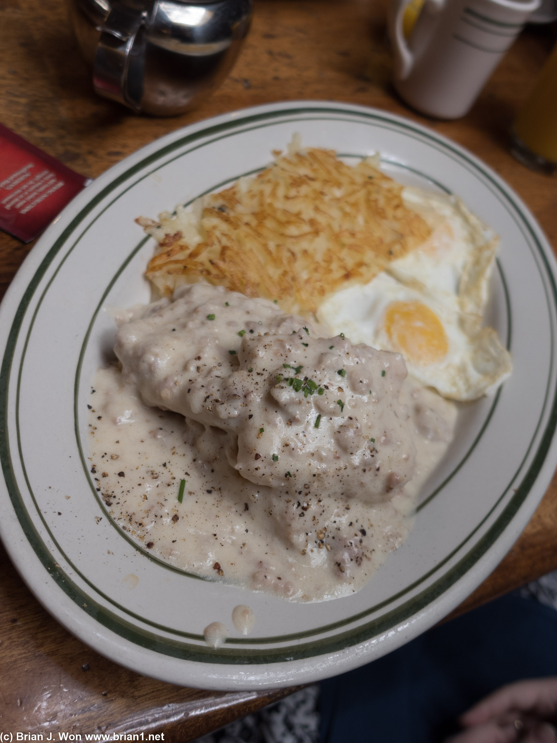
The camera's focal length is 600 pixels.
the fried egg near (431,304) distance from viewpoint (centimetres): 35
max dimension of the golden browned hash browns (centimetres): 15
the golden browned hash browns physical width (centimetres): 9
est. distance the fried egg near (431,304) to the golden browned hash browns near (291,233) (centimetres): 9
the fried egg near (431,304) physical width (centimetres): 10
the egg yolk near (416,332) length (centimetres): 4
